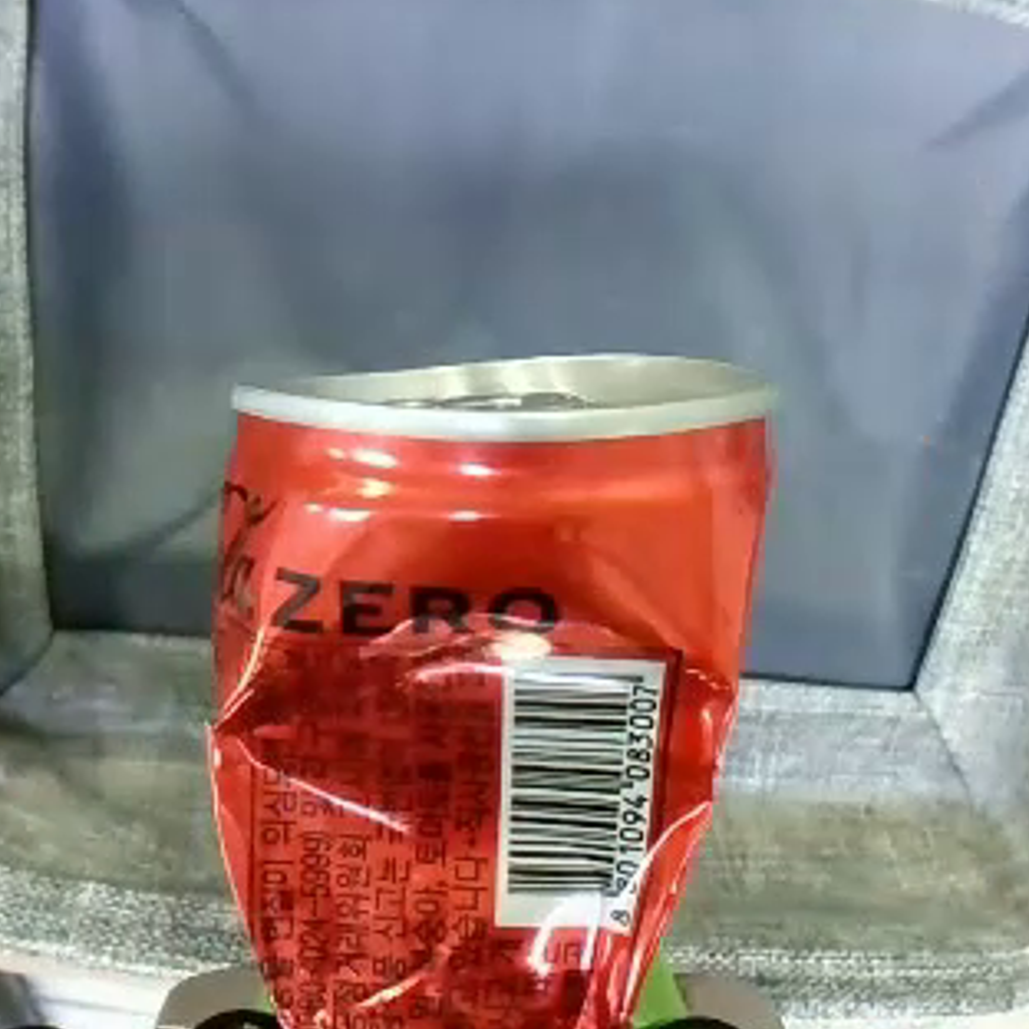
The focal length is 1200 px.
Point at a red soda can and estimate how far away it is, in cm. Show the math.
Pixel: (493, 796)
Edges: (215, 804), (693, 857)
Apparent size = sqrt((693 - 215)^2 + (857 - 804)^2) = 481 px
True size ≈ 4.2 cm
Distance = focal length * true size / apparent size = 1200 * 4.2 / 481 = 10.5 cm
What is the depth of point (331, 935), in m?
0.101
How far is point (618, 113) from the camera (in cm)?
20.8
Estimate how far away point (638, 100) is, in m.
0.207
